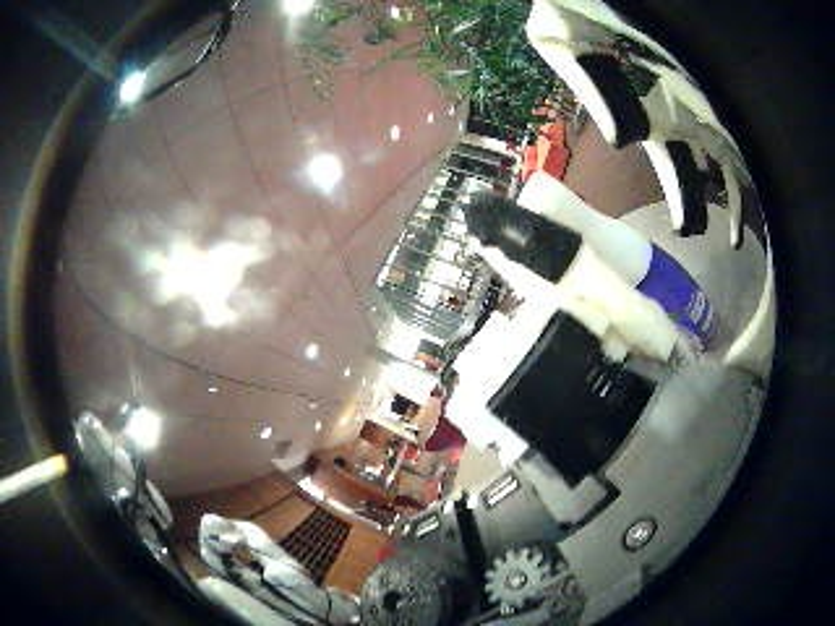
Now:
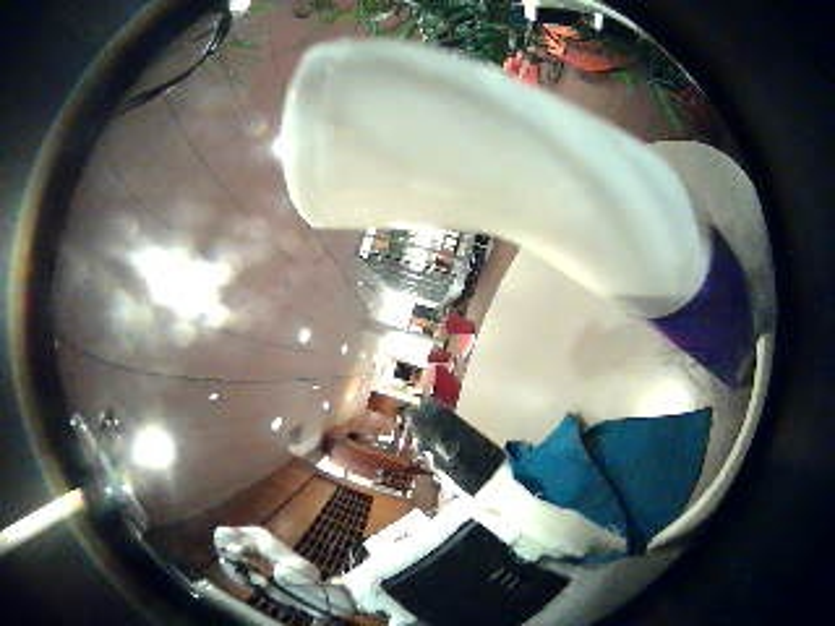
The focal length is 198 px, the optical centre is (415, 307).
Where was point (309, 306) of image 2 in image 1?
[320, 321]
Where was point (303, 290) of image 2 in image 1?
[319, 307]
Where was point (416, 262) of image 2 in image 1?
[429, 297]
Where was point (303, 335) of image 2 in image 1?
[310, 349]
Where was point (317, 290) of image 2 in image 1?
[331, 309]
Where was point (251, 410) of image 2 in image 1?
[244, 413]
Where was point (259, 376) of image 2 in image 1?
[259, 382]
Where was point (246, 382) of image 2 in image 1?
[245, 384]
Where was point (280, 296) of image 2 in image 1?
[296, 307]
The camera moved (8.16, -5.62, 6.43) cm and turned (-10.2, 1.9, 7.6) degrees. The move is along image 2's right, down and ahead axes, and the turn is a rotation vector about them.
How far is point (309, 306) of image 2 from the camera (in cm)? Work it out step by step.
In image 1: (320, 321)
Lens distortion: too large to triangulate
Depth by eye ≈ 321.1 cm
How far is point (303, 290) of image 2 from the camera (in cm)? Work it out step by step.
In image 1: (319, 307)
Lens distortion: too large to triangulate
Depth by eye ≈ 298.1 cm
